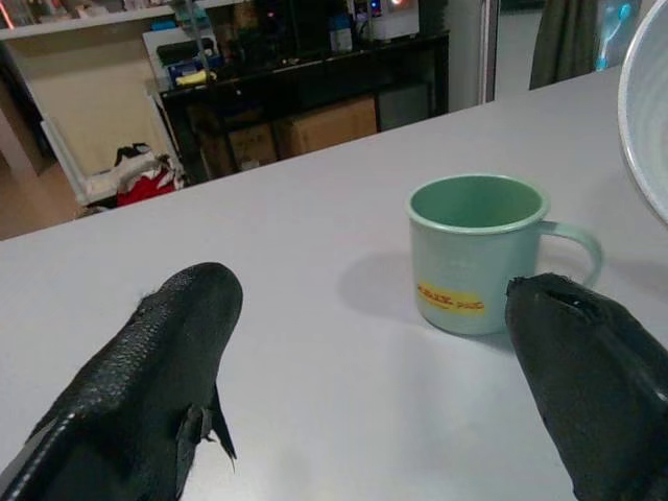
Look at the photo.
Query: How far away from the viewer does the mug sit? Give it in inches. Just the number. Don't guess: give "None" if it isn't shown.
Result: 9.0
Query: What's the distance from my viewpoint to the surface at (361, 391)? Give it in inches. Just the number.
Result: 9.3
